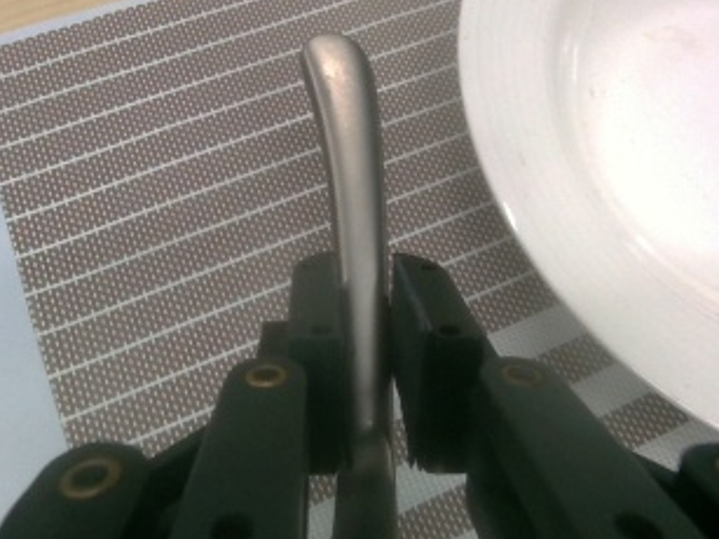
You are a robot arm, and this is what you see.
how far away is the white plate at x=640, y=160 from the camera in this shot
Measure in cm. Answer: 17 centimeters
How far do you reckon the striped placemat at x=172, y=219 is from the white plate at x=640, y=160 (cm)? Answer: 15 centimeters
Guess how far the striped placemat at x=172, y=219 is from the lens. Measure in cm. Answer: 15 centimeters
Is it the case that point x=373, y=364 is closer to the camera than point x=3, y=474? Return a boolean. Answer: true
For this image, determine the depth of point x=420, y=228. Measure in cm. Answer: 16 centimeters
